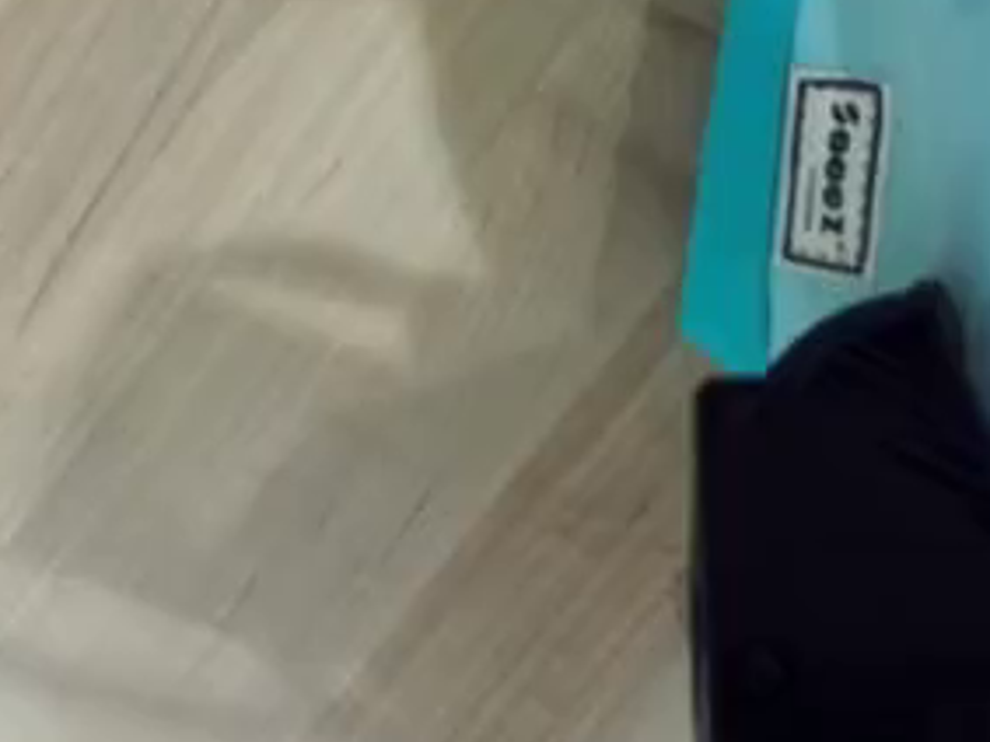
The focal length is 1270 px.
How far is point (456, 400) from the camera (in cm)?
25.1
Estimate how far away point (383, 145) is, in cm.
23.8
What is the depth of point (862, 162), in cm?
19.7
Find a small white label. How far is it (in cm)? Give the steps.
Position in the image: (837, 173)
Edges: (823, 270), (840, 78)
Size in the image = √((840 − 823)² + (270 − 78)²) = 193 px
Real size ≈ 3.0 cm
Distance = focal length × real size / size in the image = 1270 × 3.0 / 193 = 19.7 cm
